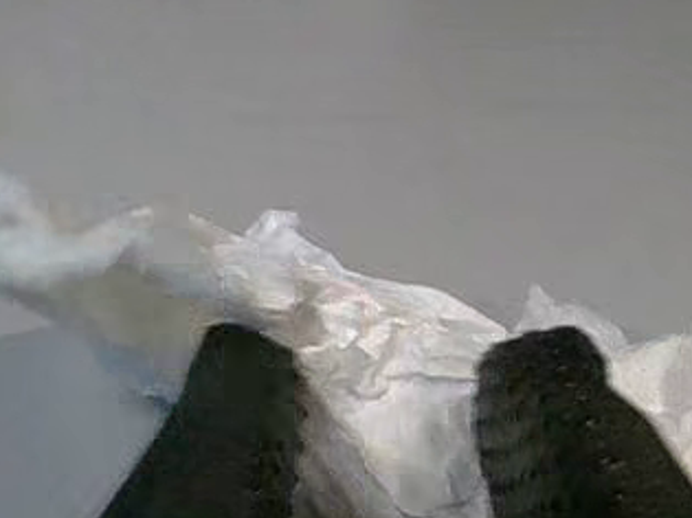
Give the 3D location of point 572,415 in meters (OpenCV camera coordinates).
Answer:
(0.021, 0.014, 0.081)

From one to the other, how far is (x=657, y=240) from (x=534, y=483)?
0.331ft

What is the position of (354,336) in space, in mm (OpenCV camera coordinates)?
(1, 11, 118)

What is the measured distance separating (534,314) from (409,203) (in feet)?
0.155

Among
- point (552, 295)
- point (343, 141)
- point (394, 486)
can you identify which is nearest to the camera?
point (394, 486)

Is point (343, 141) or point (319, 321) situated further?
point (343, 141)

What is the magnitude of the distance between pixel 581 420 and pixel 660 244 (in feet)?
0.324

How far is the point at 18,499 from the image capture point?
112mm

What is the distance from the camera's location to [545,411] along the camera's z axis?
84 millimetres

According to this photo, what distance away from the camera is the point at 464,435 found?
108 millimetres

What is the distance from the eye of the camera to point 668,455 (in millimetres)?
76

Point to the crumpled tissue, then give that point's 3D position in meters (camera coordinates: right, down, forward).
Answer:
(352, 332), at (0.001, 0.010, 0.119)

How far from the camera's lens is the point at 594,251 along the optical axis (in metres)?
0.165

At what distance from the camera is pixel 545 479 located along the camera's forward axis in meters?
0.080

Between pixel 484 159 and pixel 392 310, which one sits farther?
pixel 484 159

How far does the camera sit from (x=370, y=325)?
12.1 cm

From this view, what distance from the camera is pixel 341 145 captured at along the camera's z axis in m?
0.203
